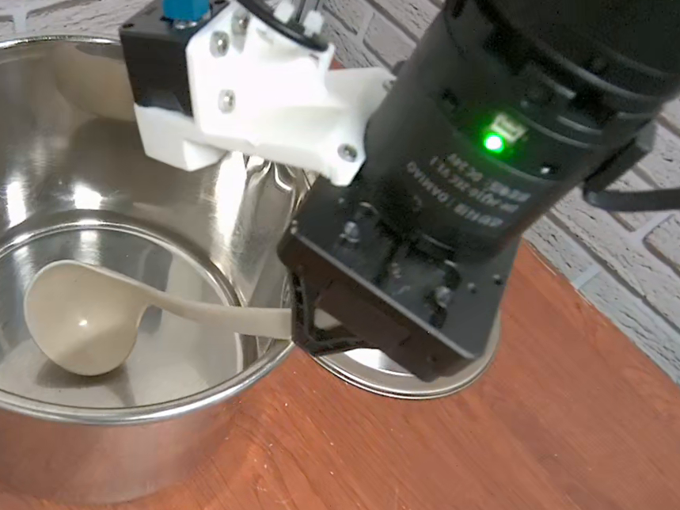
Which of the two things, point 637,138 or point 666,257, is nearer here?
point 637,138

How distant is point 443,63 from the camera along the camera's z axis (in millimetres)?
153

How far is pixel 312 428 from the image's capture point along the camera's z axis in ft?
1.421

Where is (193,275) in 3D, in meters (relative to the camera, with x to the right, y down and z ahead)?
(-0.131, 0.017, 0.462)

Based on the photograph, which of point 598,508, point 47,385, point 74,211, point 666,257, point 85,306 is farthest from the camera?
point 666,257

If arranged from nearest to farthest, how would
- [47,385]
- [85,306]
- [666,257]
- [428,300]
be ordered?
[428,300], [47,385], [85,306], [666,257]

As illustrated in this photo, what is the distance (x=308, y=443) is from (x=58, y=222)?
0.269m

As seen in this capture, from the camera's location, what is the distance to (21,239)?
1.289ft

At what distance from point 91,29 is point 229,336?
0.362 metres

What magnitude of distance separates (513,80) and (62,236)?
1.259ft

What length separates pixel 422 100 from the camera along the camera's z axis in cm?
15.9

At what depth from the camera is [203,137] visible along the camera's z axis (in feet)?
0.634

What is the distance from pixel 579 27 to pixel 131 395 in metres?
0.348

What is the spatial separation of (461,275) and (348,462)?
295 mm

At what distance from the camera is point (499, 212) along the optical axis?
0.533ft

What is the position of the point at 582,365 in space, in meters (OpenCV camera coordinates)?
(0.241, 0.112, 0.609)

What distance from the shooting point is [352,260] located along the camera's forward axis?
16.7 cm

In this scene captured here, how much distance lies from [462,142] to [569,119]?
23 mm

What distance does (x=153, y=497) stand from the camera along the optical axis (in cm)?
34.5

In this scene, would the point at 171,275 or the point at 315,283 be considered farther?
the point at 171,275

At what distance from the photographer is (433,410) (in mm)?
495

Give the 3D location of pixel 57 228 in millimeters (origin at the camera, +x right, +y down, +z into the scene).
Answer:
(-235, -22, 413)

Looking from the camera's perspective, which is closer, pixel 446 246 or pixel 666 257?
pixel 446 246
